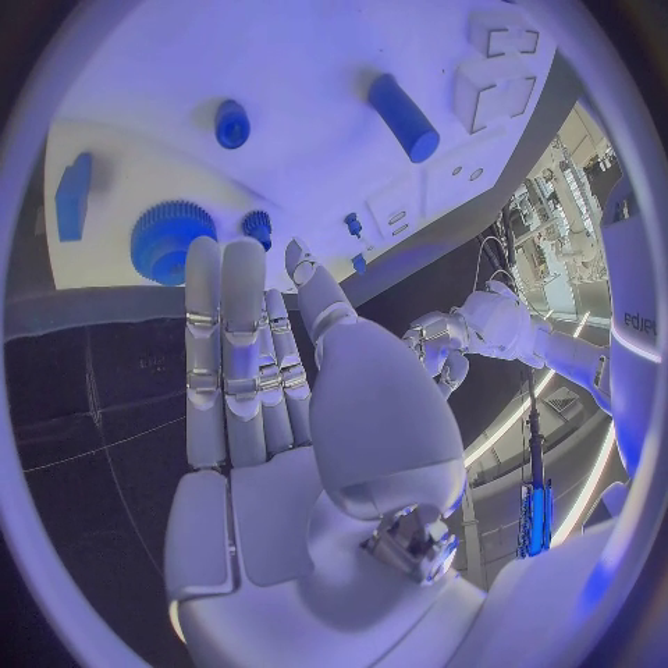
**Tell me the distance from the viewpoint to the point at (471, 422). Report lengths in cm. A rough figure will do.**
102 centimetres

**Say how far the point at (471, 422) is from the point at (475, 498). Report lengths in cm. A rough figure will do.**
215 centimetres

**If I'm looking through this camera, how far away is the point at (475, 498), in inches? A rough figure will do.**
75 inches

